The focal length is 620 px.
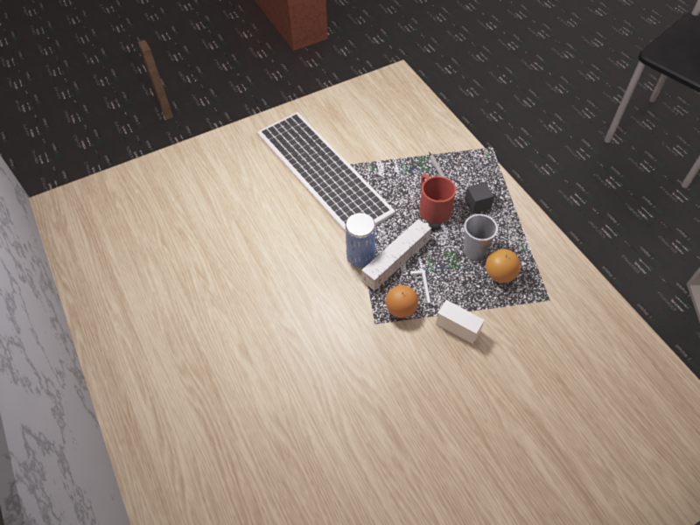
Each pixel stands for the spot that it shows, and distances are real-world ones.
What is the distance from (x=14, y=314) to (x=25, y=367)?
0.11 metres

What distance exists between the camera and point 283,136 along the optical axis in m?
1.63

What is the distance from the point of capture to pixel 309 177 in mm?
1543

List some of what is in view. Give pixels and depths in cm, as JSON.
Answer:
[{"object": "cube", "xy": [479, 198], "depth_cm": 145.3}, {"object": "block", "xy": [459, 321], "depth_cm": 127.0}, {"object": "box", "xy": [395, 255], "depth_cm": 136.9}, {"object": "cup", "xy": [479, 231], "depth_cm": 140.6}]

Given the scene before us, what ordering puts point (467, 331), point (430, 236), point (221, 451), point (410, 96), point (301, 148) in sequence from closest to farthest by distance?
1. point (221, 451)
2. point (467, 331)
3. point (430, 236)
4. point (301, 148)
5. point (410, 96)

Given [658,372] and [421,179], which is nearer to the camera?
[658,372]

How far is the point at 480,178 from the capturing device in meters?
1.55

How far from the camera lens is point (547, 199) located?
260.0cm

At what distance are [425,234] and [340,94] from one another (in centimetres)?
56.4

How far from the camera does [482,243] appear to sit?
4.408 feet

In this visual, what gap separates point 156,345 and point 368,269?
1.581 feet

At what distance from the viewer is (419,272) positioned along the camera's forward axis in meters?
1.39

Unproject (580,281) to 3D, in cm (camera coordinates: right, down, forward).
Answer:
(51.5, 4.2, 137.6)

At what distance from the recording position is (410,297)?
50.79 inches

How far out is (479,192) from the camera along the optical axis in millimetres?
1462

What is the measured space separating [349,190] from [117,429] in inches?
29.36

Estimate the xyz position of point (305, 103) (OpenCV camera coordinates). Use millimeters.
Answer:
(-123, -444, 1722)

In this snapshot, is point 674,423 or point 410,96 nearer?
point 674,423
